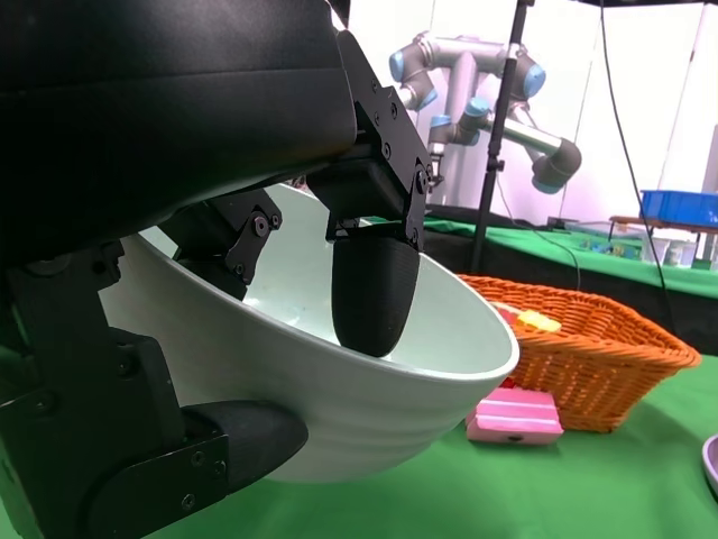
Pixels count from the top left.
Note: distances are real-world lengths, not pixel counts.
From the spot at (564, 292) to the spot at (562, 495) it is 276 millimetres.
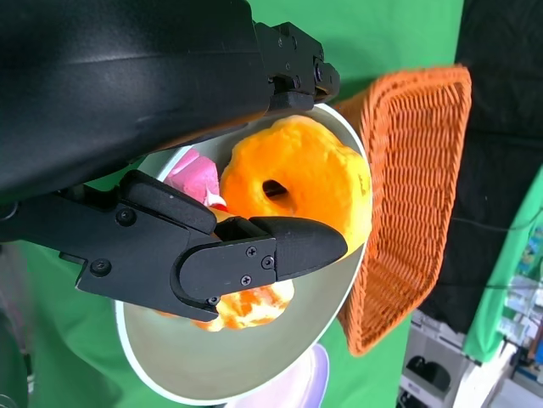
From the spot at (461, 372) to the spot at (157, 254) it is 1318 millimetres.
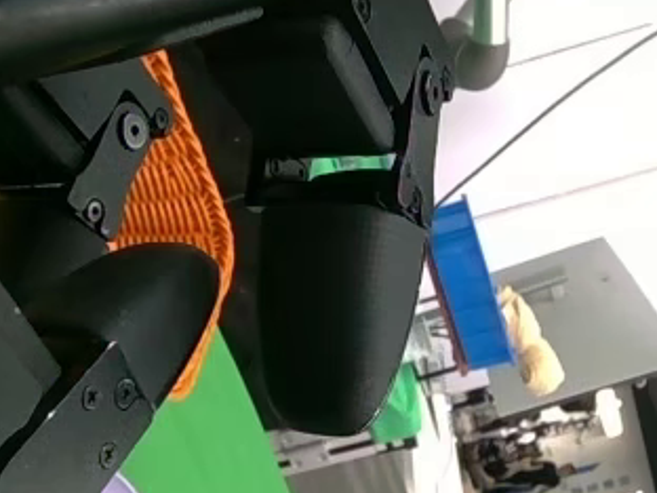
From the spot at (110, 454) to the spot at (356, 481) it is 1365 millimetres.
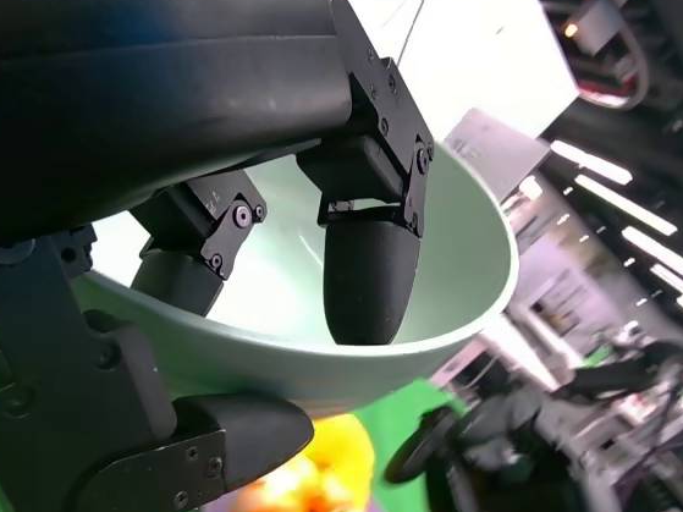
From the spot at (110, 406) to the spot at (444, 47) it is 2241 millimetres.
